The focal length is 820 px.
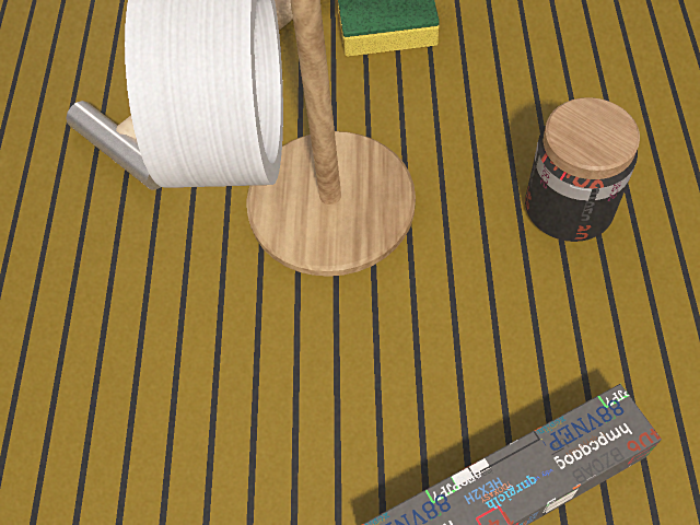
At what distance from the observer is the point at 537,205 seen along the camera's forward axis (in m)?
0.652

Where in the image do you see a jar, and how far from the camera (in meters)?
[581, 168], 0.588 meters

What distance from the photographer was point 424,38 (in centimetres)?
77.5

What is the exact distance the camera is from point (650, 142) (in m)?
0.716

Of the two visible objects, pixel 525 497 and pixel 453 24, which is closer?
pixel 525 497

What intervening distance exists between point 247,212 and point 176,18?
1.240ft

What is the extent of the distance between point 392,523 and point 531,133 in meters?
0.370

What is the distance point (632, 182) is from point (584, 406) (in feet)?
0.755

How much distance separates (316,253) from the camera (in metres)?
0.662

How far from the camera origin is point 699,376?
0.607m

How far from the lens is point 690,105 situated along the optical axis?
2.409ft

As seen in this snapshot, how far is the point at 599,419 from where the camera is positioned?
1.813ft

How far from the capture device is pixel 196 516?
1.888 feet

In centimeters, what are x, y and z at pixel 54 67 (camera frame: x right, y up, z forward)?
(-28.7, 18.9, 79.9)

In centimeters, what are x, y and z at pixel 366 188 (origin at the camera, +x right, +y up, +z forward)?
(1.4, 6.2, 69.1)

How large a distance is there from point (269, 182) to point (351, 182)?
1.132ft

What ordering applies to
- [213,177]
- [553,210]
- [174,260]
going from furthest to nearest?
[174,260], [553,210], [213,177]

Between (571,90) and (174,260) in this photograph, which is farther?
(571,90)
